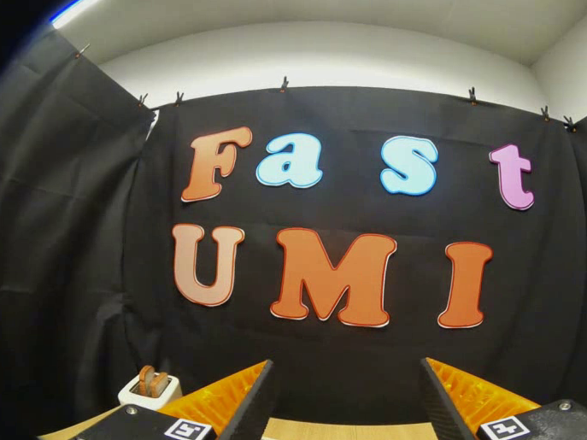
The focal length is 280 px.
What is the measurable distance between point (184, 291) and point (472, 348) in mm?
1016

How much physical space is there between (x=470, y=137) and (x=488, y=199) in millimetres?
273

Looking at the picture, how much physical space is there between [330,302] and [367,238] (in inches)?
9.76

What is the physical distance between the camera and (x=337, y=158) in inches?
35.54

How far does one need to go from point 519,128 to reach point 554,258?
0.601 meters

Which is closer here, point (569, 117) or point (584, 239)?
point (584, 239)

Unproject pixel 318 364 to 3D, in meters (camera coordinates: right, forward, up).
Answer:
(0.058, 0.759, -0.509)

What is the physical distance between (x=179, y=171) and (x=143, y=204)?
0.229 meters

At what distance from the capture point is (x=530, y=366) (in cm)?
57.5

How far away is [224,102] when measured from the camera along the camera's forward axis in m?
1.107

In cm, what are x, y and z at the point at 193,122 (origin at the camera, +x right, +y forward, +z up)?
(-45.9, 112.2, 49.5)

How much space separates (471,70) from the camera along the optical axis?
102.0 cm

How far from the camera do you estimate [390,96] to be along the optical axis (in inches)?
36.36

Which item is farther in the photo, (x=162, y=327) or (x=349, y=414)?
(x=162, y=327)

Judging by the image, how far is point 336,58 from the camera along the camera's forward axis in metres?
1.120

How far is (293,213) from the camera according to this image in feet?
2.936

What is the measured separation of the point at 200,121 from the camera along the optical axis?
111.1cm

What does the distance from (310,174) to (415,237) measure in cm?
40.7

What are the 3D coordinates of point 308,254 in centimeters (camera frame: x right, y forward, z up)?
(4.2, 84.4, -11.8)

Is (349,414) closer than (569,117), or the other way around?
(349,414)

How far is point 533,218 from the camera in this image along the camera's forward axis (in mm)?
700
